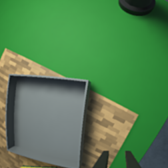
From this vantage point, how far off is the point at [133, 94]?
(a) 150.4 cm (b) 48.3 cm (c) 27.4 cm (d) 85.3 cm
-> c
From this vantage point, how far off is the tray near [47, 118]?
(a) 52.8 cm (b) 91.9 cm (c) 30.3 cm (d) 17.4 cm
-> c
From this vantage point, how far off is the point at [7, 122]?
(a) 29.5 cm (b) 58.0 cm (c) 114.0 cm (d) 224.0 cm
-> a
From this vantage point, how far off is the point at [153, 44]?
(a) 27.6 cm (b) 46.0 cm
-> a
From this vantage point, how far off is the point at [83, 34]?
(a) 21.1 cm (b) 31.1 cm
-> b
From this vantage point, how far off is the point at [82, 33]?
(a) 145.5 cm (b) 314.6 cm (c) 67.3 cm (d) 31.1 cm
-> d
